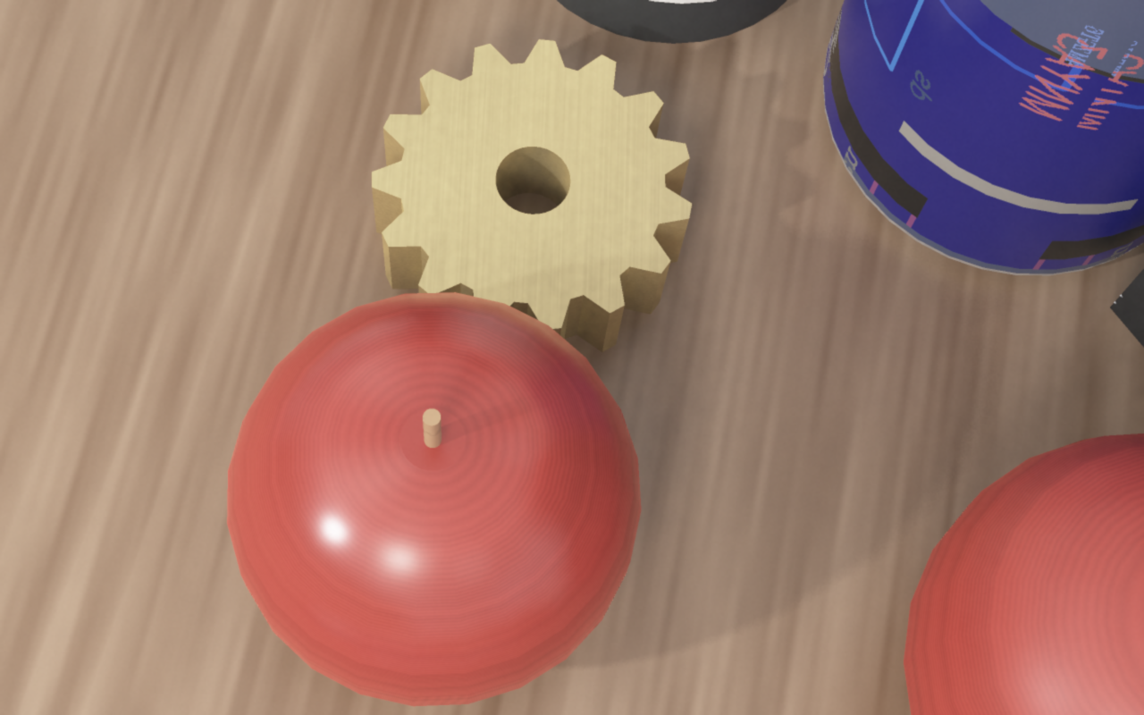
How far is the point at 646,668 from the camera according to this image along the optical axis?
318 mm

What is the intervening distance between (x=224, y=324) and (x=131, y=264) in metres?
0.021

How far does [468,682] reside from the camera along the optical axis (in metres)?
0.277

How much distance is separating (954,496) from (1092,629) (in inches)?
2.94

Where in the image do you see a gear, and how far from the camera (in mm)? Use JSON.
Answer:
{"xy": [548, 156], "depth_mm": 332}

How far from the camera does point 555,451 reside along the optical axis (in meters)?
0.272

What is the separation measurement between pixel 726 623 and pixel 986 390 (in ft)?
0.216

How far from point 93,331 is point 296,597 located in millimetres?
86

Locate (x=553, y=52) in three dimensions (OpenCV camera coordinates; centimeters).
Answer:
(-0.3, -5.5, 33.6)

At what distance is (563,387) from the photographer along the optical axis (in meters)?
0.278

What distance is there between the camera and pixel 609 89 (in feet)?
1.097

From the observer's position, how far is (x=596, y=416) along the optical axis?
28.0 cm

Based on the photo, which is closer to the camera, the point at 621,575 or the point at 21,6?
the point at 621,575

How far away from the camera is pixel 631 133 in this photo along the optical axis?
33.2cm

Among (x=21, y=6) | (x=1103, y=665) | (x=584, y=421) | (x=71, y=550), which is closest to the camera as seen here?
(x=1103, y=665)

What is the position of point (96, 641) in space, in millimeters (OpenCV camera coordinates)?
(-80, 48, 314)

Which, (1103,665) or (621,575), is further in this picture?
(621,575)

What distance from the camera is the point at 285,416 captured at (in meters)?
0.275
